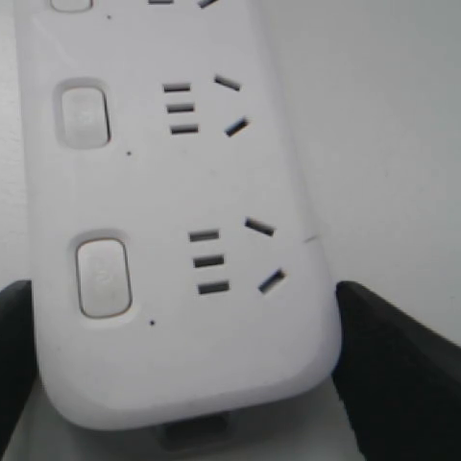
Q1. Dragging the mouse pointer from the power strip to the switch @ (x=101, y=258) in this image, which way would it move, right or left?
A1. left

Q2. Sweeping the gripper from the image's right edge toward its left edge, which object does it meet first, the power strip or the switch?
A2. the power strip

